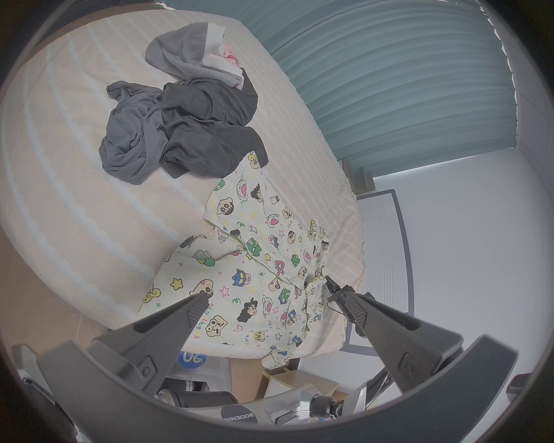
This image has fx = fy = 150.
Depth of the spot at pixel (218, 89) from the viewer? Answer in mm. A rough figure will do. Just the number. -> 261
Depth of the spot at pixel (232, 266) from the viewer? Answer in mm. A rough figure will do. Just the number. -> 301
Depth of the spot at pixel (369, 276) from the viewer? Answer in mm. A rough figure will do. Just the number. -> 990
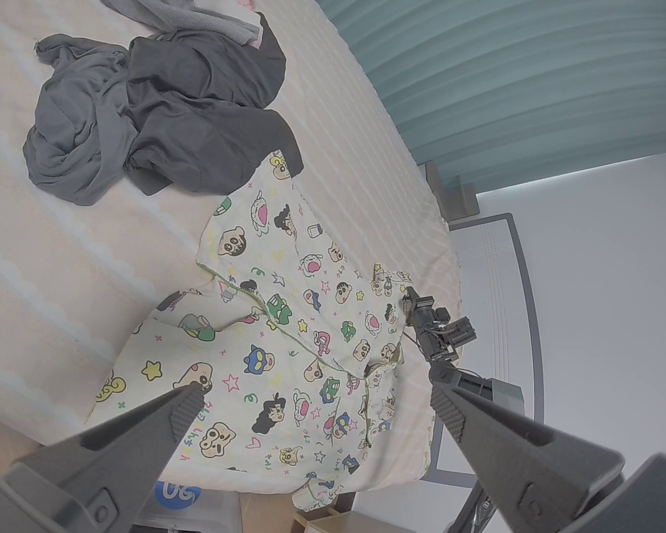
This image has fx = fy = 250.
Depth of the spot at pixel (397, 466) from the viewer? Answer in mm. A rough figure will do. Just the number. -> 585
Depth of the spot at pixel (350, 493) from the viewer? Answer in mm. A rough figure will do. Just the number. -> 441
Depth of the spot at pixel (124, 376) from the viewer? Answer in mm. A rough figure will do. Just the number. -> 179
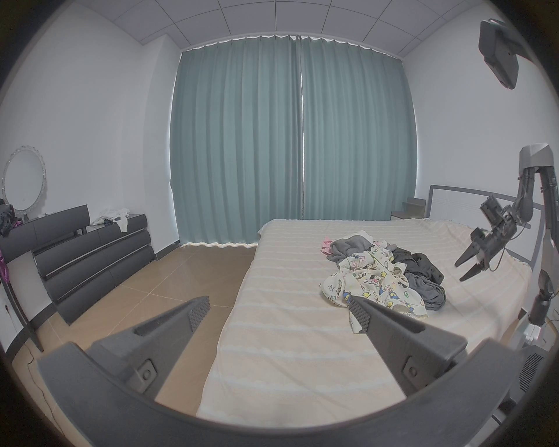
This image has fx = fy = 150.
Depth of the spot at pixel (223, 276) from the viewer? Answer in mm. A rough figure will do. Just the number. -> 1246
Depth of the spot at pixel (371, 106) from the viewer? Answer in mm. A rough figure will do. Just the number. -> 1412
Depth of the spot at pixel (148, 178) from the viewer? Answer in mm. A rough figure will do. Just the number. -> 1273
